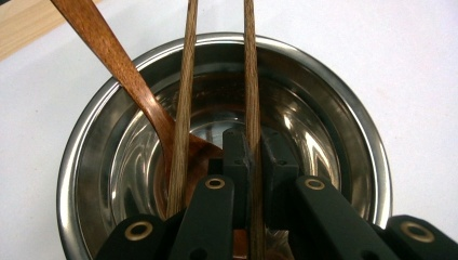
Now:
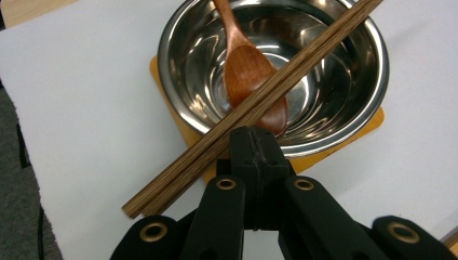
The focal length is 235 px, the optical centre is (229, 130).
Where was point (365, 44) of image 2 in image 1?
[346, 123]
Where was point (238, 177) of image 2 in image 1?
on the gripper
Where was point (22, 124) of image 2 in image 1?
out of view
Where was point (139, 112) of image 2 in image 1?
hidden
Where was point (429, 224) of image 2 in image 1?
out of view
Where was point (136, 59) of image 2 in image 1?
[50, 165]
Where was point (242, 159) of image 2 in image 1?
on the gripper
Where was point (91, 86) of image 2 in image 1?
out of view
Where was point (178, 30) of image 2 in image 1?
[87, 151]
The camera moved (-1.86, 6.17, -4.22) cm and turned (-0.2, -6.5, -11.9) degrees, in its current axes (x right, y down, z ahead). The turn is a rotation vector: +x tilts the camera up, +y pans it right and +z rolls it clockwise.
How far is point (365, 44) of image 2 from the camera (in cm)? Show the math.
Match in image 1: (346, 123)
Lens distortion: small
Without the rotation = (346, 123) rotated by (0.2, 6.5, 11.9) degrees = (380, 150)
Parallax in y = 150 - 44 = 106 px
Pixels from centre = 150 - 130 = 20 px
Depth = (focal length × move down - pixels from centre × move ahead) / parallax = (235 × 6.17 - 20 × (-4.22)) / 106 = (1449.95 - (-84.4)) / 106 = 1534.35 / 106 = 14.5 cm
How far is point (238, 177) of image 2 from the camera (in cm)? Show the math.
Match in image 1: it moves with the camera, so can't triangulate
Estimated depth ≈ 8.0 cm
